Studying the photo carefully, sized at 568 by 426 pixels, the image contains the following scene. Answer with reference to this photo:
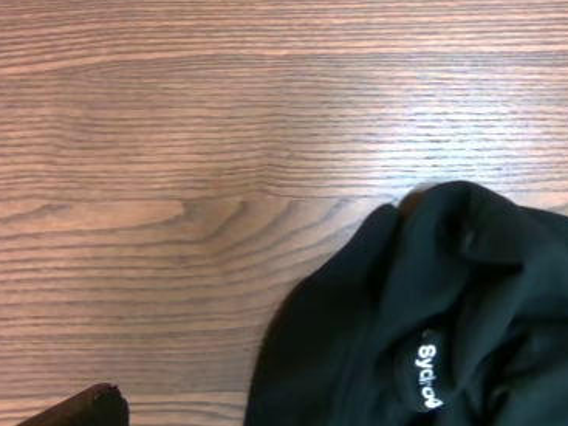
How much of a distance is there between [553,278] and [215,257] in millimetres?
205

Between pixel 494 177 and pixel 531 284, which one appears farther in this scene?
pixel 494 177

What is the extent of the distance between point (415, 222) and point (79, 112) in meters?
0.218

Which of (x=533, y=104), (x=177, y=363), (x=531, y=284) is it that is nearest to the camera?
(x=531, y=284)

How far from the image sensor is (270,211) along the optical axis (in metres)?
0.323

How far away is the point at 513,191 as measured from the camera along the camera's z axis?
11.95 inches

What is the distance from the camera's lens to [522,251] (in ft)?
0.832

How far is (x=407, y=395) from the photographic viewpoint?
0.907 feet

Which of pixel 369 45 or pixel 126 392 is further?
pixel 126 392

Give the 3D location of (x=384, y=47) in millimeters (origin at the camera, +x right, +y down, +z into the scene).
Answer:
(63, -104, 313)

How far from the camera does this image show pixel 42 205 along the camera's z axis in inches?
13.42

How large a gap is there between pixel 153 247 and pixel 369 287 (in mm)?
137

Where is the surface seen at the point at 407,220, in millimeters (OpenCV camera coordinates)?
(74, 5, 293)

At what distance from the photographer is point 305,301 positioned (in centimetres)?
31.4

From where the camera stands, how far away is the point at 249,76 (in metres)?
0.324

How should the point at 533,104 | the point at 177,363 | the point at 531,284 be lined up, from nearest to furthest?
1. the point at 531,284
2. the point at 533,104
3. the point at 177,363

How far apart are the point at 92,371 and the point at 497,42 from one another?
331 millimetres

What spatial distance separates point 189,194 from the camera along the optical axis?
32.9cm

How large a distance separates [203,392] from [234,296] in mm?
65

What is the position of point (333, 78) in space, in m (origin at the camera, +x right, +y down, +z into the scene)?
(0.032, -0.084, 0.317)

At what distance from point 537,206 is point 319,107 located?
0.153 meters

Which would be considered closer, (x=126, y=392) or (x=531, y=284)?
(x=531, y=284)

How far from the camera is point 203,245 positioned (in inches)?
12.93
